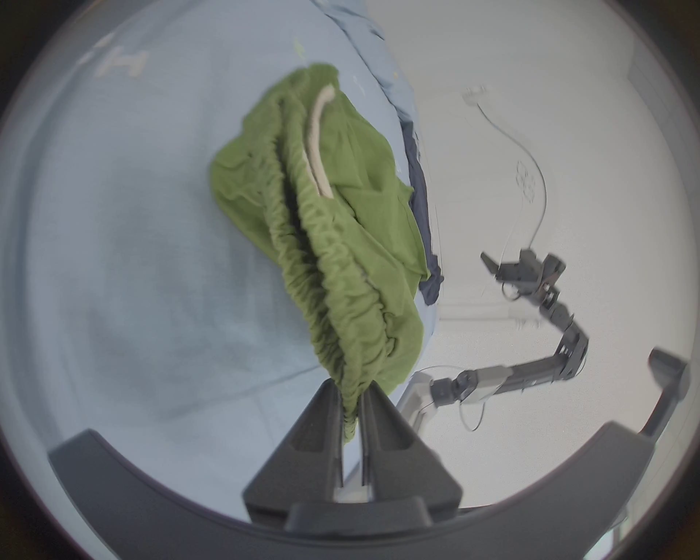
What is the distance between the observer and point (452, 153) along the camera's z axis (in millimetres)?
855

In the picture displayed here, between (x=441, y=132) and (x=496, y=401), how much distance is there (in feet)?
4.738

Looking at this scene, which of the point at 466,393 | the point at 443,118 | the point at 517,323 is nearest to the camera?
the point at 466,393

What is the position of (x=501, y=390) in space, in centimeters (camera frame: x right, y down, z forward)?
(39.6, 28.6, 36.5)

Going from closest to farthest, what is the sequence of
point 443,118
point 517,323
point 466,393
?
point 466,393
point 517,323
point 443,118

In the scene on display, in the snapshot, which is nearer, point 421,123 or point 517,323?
point 517,323

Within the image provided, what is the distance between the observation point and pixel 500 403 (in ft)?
1.991

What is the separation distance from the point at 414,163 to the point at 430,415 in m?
0.876

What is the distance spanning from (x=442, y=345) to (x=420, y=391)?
0.458m

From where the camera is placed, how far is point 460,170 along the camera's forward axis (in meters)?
0.841

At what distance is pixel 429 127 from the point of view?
2.986ft

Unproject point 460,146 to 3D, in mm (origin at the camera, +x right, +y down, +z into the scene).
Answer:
(620, -753, 825)

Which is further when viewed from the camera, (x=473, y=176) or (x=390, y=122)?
(x=473, y=176)

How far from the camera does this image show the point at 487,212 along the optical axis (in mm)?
786

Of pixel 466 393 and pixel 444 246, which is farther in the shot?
pixel 444 246

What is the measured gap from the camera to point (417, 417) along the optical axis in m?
0.427

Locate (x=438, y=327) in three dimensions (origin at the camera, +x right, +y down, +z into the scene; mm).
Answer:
(455, 241, 908)

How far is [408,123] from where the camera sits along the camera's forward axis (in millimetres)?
578

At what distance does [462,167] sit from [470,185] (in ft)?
0.376

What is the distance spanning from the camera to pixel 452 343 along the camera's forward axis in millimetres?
840

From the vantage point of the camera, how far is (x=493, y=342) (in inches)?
29.21

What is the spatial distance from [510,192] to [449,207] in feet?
1.103

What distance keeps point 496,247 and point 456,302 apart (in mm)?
339
